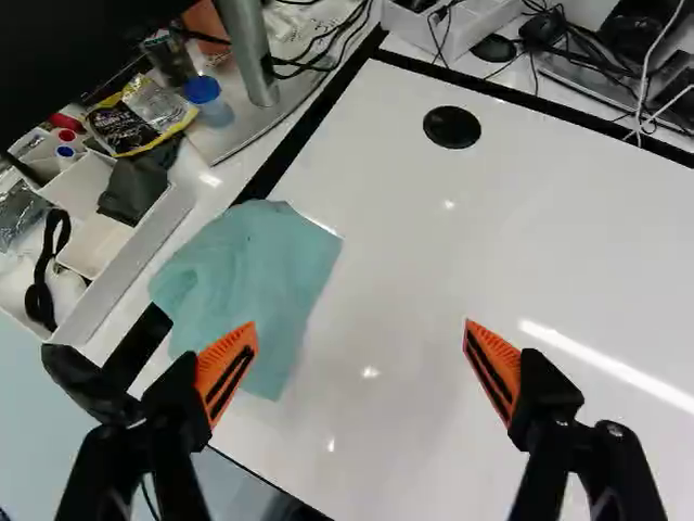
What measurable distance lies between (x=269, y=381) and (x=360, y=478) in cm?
11.2

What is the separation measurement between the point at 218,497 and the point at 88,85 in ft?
3.559

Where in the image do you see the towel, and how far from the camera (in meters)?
[255,282], 0.243 meters

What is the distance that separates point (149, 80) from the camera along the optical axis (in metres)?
0.450

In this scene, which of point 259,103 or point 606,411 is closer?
point 606,411

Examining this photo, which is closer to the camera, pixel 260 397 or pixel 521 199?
pixel 260 397

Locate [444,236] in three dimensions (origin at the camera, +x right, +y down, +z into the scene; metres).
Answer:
(0.108, -0.042, 0.316)

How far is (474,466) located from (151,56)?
729 millimetres

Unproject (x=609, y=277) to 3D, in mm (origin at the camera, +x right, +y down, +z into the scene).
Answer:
(300, 8, 300)

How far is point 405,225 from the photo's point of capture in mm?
321

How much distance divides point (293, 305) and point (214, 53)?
1.825ft

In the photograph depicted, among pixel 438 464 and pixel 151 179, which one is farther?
pixel 151 179

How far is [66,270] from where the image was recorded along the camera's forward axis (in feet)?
1.102

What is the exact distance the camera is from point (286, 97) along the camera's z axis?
1.509 feet

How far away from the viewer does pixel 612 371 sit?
0.850 feet

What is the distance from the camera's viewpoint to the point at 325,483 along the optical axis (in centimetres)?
21.2

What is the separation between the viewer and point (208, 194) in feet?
1.293

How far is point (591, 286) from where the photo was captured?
295 millimetres
